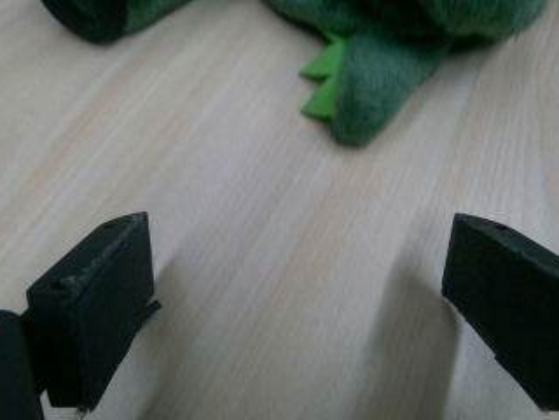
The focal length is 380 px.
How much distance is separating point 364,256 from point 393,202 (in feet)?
0.069

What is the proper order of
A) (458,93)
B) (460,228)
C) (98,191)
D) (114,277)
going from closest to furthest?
1. (114,277)
2. (460,228)
3. (98,191)
4. (458,93)

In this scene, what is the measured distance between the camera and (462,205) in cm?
11.9

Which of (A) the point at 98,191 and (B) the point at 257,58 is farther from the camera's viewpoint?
(B) the point at 257,58

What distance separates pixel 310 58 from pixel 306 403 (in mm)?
118

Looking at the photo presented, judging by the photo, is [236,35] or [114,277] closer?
[114,277]

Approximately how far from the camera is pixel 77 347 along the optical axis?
0.055 meters

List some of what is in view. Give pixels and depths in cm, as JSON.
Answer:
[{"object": "plush dinosaur", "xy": [324, 83], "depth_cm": 13.7}]

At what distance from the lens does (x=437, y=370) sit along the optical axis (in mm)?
98

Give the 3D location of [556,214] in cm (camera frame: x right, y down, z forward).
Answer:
(8.5, 0.1, 11.9)

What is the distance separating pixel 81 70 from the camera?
0.458 ft

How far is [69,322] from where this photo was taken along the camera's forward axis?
0.178ft

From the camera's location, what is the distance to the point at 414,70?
0.414 feet

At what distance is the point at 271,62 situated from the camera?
0.144 meters

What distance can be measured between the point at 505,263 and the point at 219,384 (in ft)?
0.232

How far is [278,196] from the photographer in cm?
11.9

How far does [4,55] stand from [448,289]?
0.177 meters

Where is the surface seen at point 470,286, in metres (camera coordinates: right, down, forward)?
(0.043, 0.017, 0.086)
